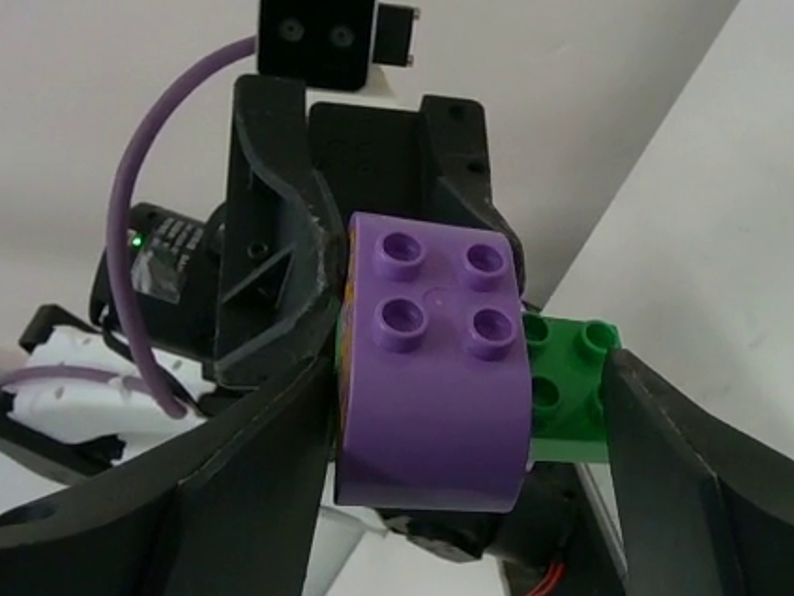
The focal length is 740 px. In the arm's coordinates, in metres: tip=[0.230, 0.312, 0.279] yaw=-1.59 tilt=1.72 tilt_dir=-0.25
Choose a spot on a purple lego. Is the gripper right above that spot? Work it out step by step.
Purple lego: at (435, 351)
Going straight down, the gripper lands at: (534, 399)
Error right in the picture: about 0.008 m, ignoring height (the point only appears left of the landing spot because of the viewpoint)
Error up in the picture: about -0.011 m, ignoring height (the point only appears above the landing spot because of the viewpoint)
Picture right, in the arm's axes = (cos(yaw), sin(yaw)) = (cos(-1.59), sin(-1.59)) = (-0.019, -1.000)
Picture up, in the arm's axes = (-sin(yaw), cos(yaw)) = (1.000, -0.019)
Move = error right * picture right + error up * picture up = 0.008 * (-0.019, -1.000) + (-0.011) * (1.000, -0.019) = (-0.011, -0.008) m
Target = tip + move = (0.230, 0.312) + (-0.011, -0.008) = (0.219, 0.304) m
Length of the move = sqrt((-0.011)^2 + (-0.008)^2) = 0.014 m
Lined up (within 0.02 m)? 0.014 < 0.02, so yes
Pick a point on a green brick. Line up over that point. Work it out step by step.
Green brick: at (568, 349)
Going straight down, the gripper lands at: (534, 399)
Error right in the picture: about 0.008 m
Error up in the picture: about 0.011 m
Picture right, in the arm's axes = (cos(yaw), sin(yaw)) = (cos(-1.59), sin(-1.59)) = (-0.019, -1.000)
Picture up, in the arm's axes = (-sin(yaw), cos(yaw)) = (1.000, -0.019)
Move = error right * picture right + error up * picture up = 0.008 * (-0.019, -1.000) + 0.011 * (1.000, -0.019) = (0.011, -0.008) m
Target = tip + move = (0.230, 0.312) + (0.011, -0.008) = (0.241, 0.304) m
Length of the move = sqrt(0.011^2 + (-0.008)^2) = 0.014 m
Already lined up (within 0.02 m)? 0.014 < 0.02, so yes
